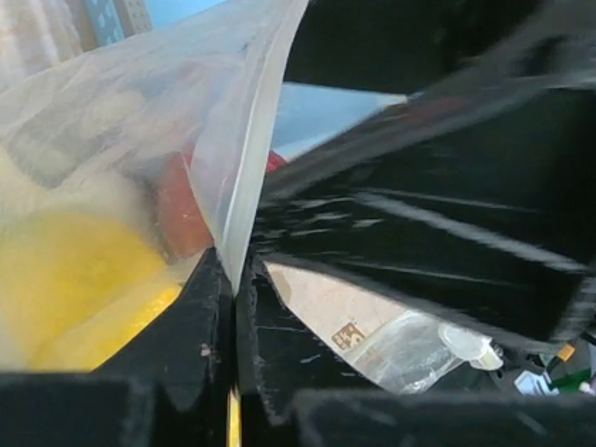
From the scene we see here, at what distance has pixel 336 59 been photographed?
21.4cm

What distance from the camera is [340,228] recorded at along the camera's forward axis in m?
0.139

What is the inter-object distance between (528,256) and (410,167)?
3.2cm

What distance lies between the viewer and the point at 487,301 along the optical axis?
142 millimetres

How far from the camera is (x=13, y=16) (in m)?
0.341

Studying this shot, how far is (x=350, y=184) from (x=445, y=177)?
0.76 inches

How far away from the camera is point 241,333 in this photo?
0.311ft

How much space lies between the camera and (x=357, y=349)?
45.9 cm

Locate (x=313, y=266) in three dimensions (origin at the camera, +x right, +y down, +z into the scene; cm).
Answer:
(0.3, 1.0, 14.6)

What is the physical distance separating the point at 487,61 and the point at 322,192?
42 millimetres

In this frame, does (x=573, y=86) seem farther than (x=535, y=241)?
No

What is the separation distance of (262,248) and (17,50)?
27.3 cm

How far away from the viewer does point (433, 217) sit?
0.135m

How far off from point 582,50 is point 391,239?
0.055m

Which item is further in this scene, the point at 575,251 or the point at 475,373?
the point at 475,373

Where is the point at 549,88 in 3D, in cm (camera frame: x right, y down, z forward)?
(4.3, -2.3, 11.0)

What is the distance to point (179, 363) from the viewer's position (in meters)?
0.082

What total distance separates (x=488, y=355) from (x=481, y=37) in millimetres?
370

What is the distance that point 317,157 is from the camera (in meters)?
0.130

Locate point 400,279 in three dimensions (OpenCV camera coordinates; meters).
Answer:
(0.023, 0.013, 0.145)

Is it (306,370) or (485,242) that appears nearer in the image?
(306,370)

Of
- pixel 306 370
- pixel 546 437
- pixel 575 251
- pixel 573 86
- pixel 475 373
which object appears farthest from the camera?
pixel 475 373

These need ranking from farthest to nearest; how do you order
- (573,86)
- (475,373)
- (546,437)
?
(475,373), (573,86), (546,437)
